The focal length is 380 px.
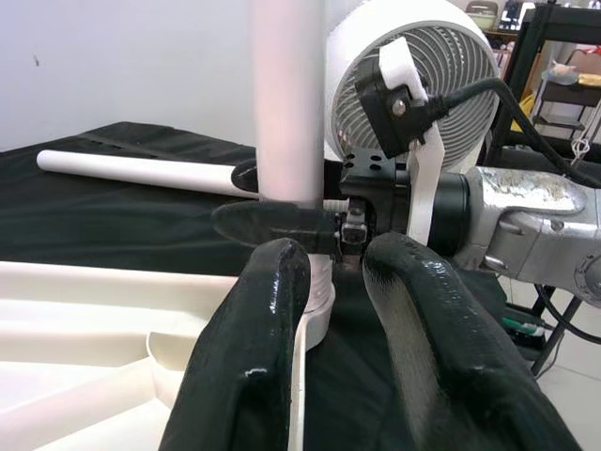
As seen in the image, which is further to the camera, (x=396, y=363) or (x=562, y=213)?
(x=562, y=213)

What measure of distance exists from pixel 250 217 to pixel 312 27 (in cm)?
10.0

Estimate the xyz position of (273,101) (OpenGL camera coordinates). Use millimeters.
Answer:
(-17, 65, -199)

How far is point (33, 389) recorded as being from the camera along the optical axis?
8.06 inches

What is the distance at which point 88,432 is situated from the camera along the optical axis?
7.61 inches

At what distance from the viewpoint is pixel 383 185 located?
19.4 centimetres

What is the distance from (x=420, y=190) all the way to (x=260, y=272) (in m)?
0.134

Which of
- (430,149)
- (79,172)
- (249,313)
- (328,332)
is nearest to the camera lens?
(249,313)

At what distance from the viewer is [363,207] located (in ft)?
0.655

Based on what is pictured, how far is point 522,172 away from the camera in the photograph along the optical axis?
20.6 cm

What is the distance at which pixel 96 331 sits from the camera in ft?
0.747

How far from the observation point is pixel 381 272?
0.087m

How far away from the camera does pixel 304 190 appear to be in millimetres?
216

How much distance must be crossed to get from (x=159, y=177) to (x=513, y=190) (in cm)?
36.5

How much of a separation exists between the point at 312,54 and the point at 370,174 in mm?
68

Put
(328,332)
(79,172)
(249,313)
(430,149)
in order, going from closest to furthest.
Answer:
(249,313)
(430,149)
(328,332)
(79,172)

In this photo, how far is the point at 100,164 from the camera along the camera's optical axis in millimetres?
453

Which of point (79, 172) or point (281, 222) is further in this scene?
point (79, 172)

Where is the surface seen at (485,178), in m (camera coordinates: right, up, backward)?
(0.095, 0.026, -0.202)

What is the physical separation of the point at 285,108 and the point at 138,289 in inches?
5.82

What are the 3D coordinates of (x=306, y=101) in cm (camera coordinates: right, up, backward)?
(0.0, 6.6, -19.9)

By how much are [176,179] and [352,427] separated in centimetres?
31.9

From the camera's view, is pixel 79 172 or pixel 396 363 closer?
pixel 396 363
